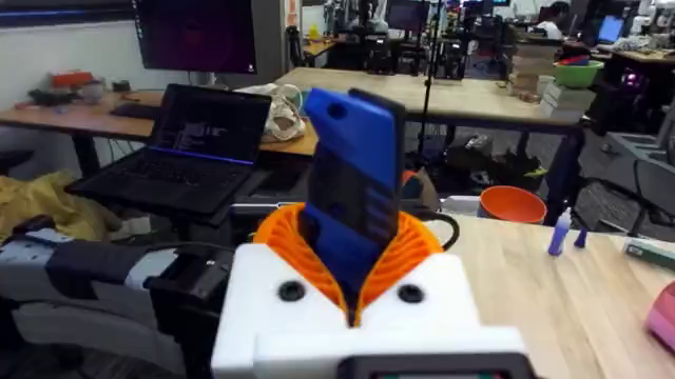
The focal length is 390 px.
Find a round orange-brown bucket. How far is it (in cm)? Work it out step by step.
Location: (509, 204)
Edge pixels: (479, 199), (545, 208)
Span in pixels = √((545 − 479)² + (208 − 199)²) = 67 px
True span ≈ 14.9 cm
Depth = focal length × true span / span in pixels = 390 × 14.9 / 67 = 86.7 cm
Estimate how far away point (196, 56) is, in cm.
168.6
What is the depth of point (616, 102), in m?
3.52
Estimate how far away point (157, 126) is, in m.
1.02
